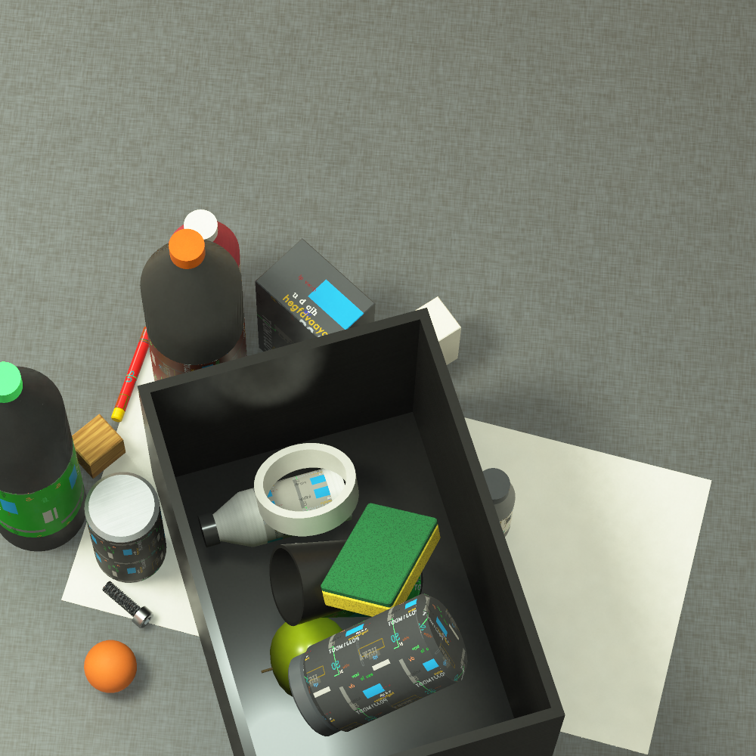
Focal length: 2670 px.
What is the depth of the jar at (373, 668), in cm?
219.3
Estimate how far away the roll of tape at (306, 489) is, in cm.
238.2
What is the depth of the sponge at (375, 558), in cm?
234.0
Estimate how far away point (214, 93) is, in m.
2.64
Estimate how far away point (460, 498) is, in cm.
236.2
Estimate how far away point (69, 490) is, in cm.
236.8
